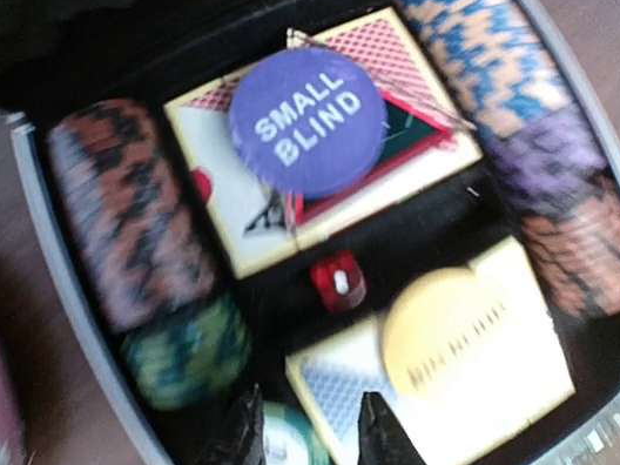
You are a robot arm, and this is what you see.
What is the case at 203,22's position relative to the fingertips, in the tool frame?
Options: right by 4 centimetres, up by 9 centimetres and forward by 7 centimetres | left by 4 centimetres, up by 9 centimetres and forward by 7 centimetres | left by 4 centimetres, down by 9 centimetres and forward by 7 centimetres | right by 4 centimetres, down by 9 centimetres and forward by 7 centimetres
left by 4 centimetres, up by 9 centimetres and forward by 7 centimetres
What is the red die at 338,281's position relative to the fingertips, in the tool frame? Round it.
Right by 1 centimetre, up by 1 centimetre and forward by 4 centimetres
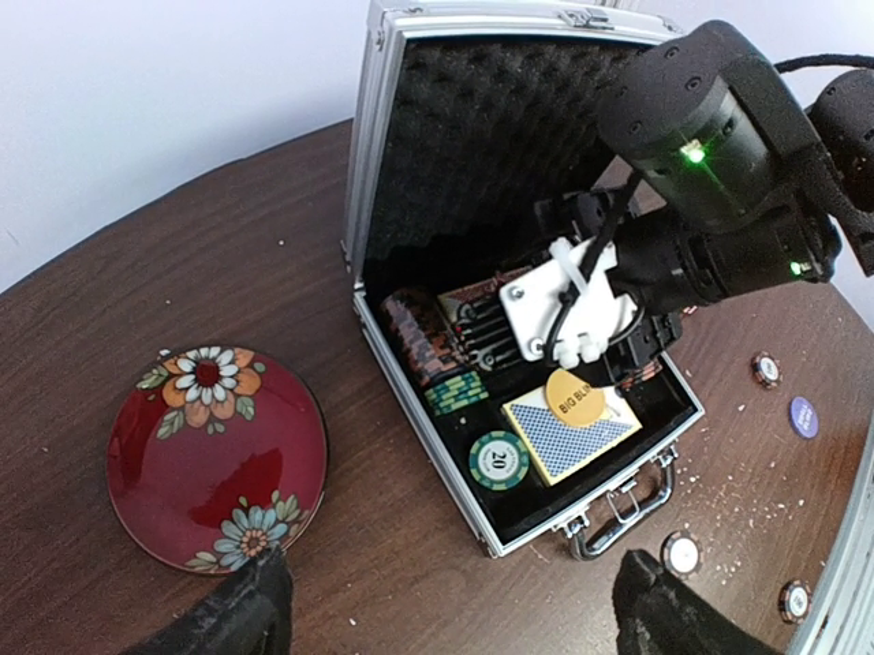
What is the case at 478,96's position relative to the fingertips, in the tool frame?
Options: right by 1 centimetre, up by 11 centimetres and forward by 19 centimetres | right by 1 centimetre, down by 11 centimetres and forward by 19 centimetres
right by 1 centimetre, up by 11 centimetres and forward by 19 centimetres
